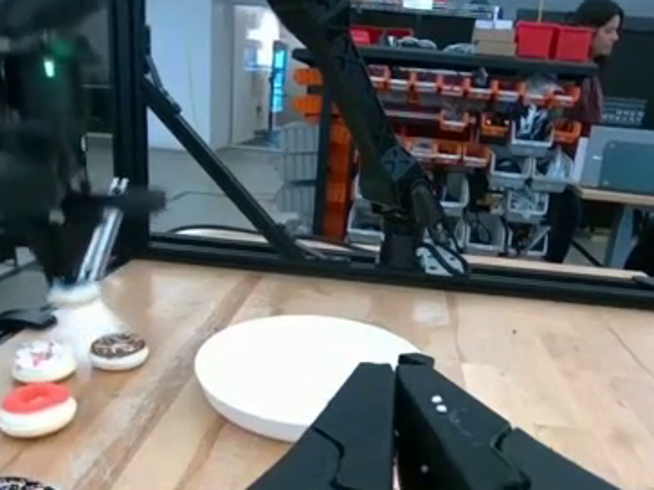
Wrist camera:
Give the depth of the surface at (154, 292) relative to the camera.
Looks like 666 millimetres.

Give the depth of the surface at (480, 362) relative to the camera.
Looks like 547 millimetres.

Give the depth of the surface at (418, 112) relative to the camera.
Looks like 2221 millimetres.

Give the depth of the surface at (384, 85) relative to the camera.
Looks like 2198 millimetres.

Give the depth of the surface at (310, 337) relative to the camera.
Looks like 547 millimetres.

